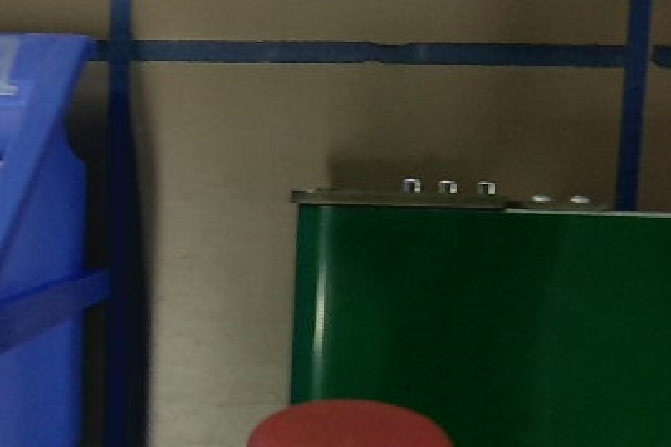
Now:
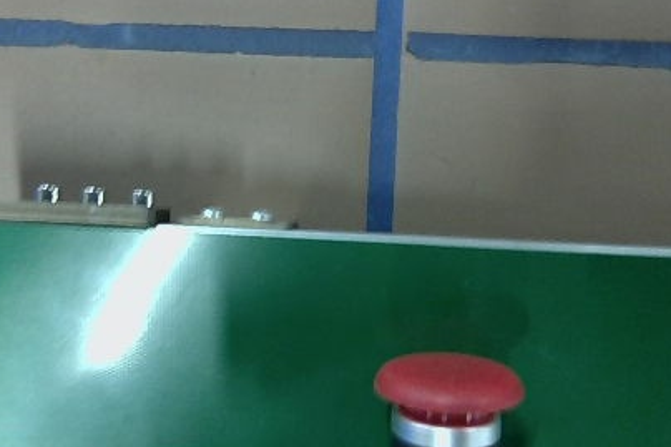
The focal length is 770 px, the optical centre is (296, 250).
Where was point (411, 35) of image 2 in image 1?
[655, 48]
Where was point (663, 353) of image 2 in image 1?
out of view
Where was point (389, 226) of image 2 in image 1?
[636, 205]
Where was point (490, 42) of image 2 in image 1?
out of view
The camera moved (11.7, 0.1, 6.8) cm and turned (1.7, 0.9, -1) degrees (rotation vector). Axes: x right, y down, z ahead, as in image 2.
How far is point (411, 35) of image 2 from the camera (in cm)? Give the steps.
Match in image 1: (655, 48)
Lens distortion: small
Corrected for the turn = (655, 48) rotated by (-1.7, -0.9, 1) degrees = (641, 80)
Disparity in x = 641 - 411 = 230 px
Pixels from centre = 641 - 296 = 345 px
Depth = (focal length * move right - pixels from centre * move ahead) / disparity = (770 * 11.7 - 345 * 6.8) / 230 = (9009 - 2346) / 230 = 6663 / 230 = 29.0 cm
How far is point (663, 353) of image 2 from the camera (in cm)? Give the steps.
Match in image 1: out of view, so can't triangulate
Depth ≈ 22.3 cm
